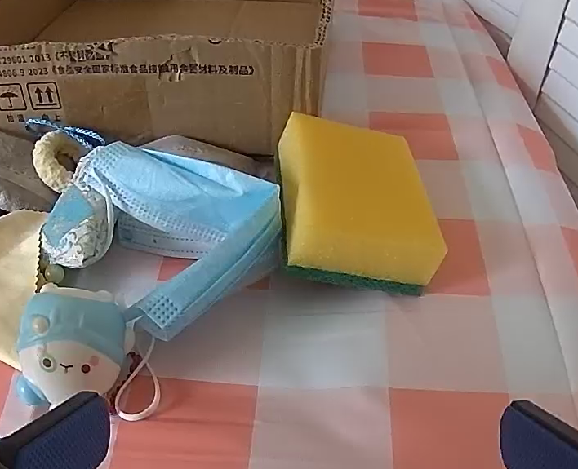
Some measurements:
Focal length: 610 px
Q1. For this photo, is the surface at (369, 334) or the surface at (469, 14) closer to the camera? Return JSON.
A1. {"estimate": "surface at (369, 334)"}

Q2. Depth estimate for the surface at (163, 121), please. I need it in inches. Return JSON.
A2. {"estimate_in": 13.4}

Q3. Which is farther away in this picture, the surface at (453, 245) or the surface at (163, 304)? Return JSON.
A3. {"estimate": "surface at (453, 245)"}

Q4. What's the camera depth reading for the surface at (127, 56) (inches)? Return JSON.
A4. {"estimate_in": 12.3}

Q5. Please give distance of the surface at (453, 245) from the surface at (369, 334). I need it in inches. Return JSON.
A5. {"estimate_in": 3.1}

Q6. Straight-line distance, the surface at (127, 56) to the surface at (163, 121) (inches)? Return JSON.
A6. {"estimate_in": 1.7}

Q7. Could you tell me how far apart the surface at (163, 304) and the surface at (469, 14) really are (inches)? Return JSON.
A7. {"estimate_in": 18.3}

